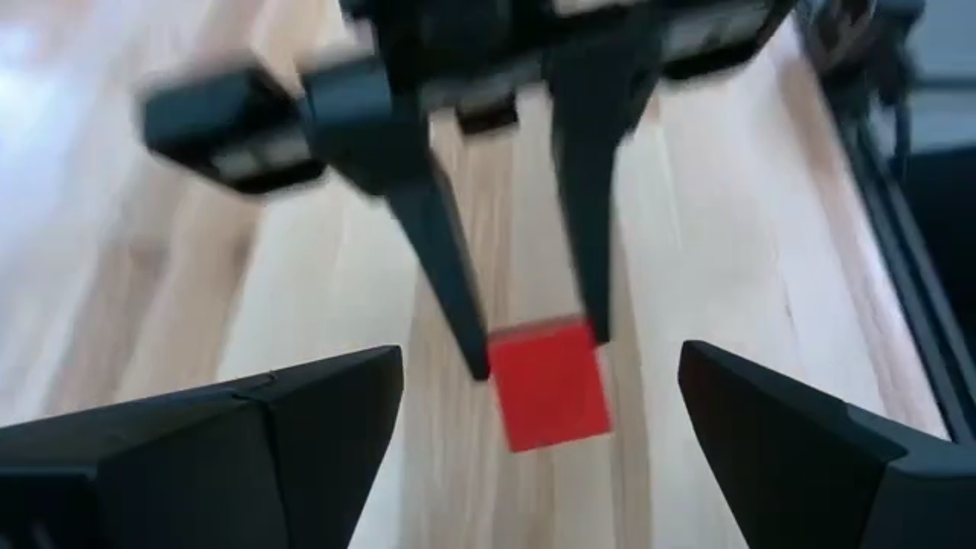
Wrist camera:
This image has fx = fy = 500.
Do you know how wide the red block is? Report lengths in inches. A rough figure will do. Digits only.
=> 1
